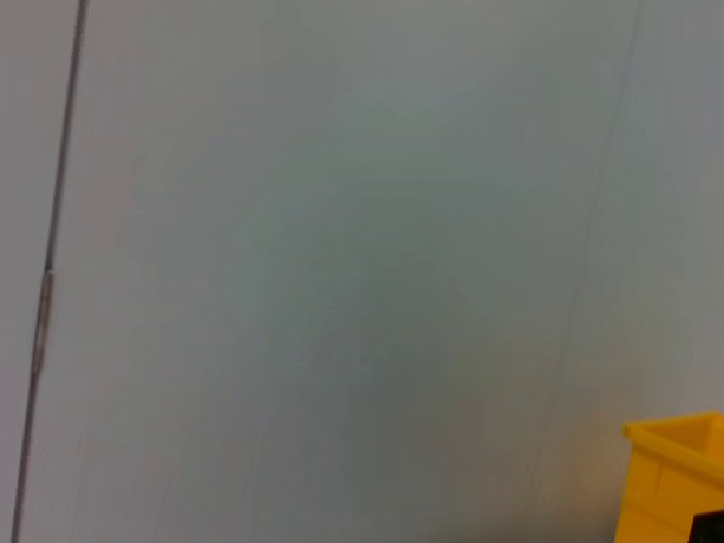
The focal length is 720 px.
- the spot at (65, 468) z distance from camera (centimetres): 39.0
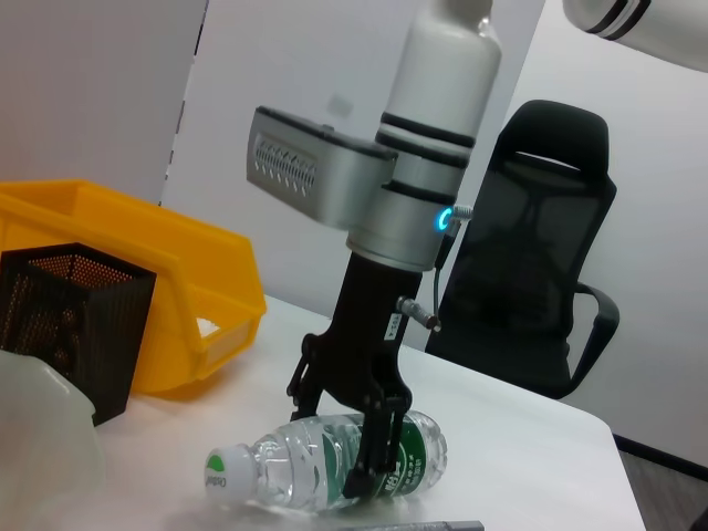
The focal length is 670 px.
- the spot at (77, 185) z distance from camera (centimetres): 63.8
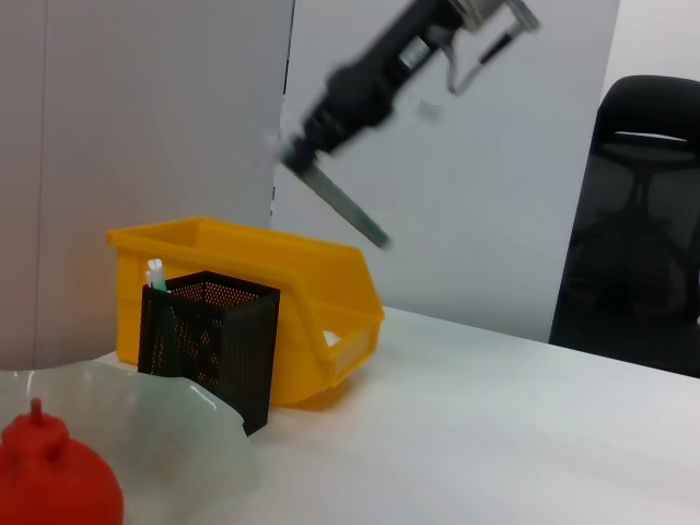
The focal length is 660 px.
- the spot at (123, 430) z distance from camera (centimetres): 43.4
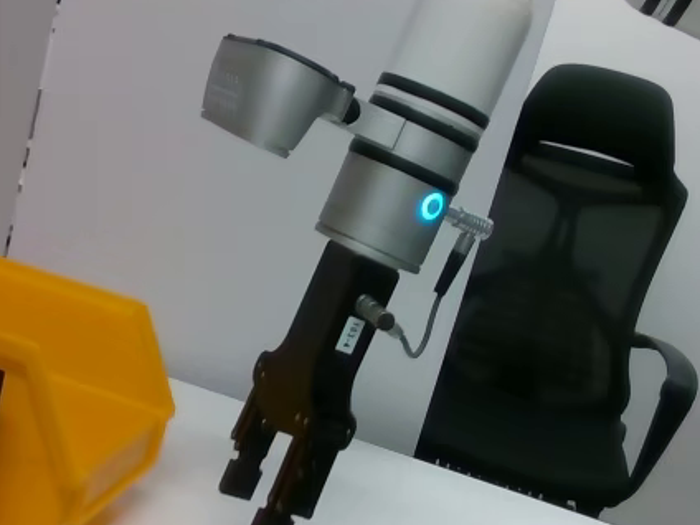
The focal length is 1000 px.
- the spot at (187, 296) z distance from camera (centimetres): 88.5
